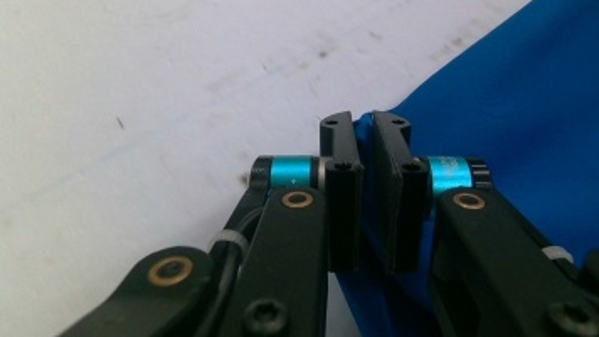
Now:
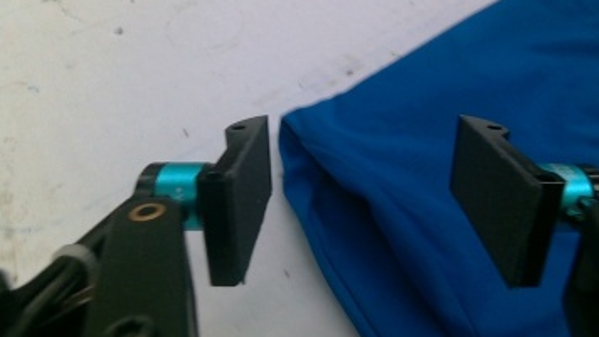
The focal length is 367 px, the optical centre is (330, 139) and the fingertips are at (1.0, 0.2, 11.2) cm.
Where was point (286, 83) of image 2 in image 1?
[248, 64]
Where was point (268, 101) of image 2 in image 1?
[225, 86]
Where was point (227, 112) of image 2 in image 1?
[175, 97]
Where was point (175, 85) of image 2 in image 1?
[108, 61]
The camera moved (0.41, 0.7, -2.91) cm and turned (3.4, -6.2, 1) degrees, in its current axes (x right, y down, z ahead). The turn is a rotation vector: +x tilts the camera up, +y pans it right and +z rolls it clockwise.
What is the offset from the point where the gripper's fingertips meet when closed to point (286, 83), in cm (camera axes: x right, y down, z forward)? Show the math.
In image 1: (248, 64)
Lens distortion: small
Without the rotation = (248, 64) rotated by (-3.4, 6.2, -1) degrees = (288, 89)
Disparity in y = 89 − 83 = 6 px, too small to triangulate
Estimated depth ≈ 20.8 cm
Right of the camera = (x − centre x) × depth ÷ focal length = (286 − 330) × 20.8 ÷ 367 = -2.5 cm
Down from the camera = (y − centre y) × depth ÷ focal length = (83 − 139) × 20.8 ÷ 367 = -3.2 cm
From the fingertips = (right, down, depth) − fingertips = (-2.5, -3.2, 20.8) − (1.0, 0.2, 11.2) = (-3.5, -3.4, 9.6) cm
Would the fingertips close on that exact spot? no
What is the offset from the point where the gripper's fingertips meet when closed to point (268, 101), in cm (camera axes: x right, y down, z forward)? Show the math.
In image 1: (225, 86)
Lens distortion: small, but the parallax is too slight for a reliable depth
Estimated depth ≈ 19.9 cm
Right of the camera = (x − centre x) × depth ÷ focal length = (268 − 330) × 19.9 ÷ 367 = -3.4 cm
Down from the camera = (y − centre y) × depth ÷ focal length = (101 − 139) × 19.9 ÷ 367 = -2.1 cm
From the fingertips = (right, down, depth) − fingertips = (-3.4, -2.1, 19.9) − (1.0, 0.2, 11.2) = (-4.4, -2.3, 8.7) cm
Would the fingertips close on that exact spot? no
